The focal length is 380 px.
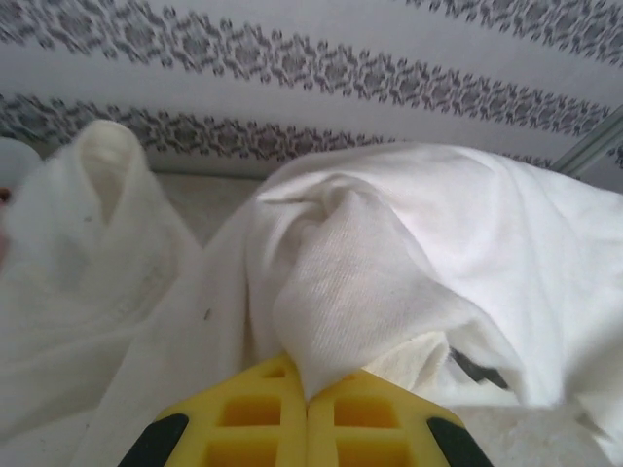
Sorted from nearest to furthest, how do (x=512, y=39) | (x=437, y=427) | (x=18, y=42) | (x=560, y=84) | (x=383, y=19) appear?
1. (x=437, y=427)
2. (x=18, y=42)
3. (x=383, y=19)
4. (x=512, y=39)
5. (x=560, y=84)

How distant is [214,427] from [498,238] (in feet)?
0.512

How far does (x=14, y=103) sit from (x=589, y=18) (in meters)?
0.748

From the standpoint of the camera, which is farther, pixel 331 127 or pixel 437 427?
pixel 331 127

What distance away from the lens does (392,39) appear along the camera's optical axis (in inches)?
18.97

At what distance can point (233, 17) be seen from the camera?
1.369 feet

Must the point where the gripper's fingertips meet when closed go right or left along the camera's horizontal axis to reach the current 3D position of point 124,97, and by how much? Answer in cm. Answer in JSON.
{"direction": "left", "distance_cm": 22.2}

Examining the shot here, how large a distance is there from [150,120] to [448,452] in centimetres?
53.0

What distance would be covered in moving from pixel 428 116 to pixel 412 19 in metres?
0.171

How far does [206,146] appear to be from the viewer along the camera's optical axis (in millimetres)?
556

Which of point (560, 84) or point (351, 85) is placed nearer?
point (351, 85)

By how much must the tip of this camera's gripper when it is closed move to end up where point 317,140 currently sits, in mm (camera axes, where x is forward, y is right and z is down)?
(502, 19, -184)

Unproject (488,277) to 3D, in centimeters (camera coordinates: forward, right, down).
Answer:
(17.4, 8.3, 1.9)

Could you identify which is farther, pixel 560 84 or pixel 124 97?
pixel 560 84

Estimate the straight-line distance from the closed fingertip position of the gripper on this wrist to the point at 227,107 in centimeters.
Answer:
47.7

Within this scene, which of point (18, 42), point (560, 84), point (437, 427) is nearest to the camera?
point (437, 427)

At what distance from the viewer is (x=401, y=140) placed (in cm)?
63.9

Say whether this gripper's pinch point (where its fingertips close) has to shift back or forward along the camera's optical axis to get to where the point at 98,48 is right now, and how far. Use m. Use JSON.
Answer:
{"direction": "forward", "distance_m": 0.317}

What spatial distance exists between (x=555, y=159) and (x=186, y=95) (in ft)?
2.398

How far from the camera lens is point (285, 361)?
0.086 metres

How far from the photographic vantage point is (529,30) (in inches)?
20.31

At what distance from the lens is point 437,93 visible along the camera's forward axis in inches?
22.51

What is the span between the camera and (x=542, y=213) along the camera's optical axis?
0.194 m

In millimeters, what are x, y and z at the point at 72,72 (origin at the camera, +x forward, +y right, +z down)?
(426, -262, -185)

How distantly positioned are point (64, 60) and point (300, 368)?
47.9cm

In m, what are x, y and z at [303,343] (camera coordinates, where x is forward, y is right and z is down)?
(0.078, 0.000, 0.022)

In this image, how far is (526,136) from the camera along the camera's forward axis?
701mm
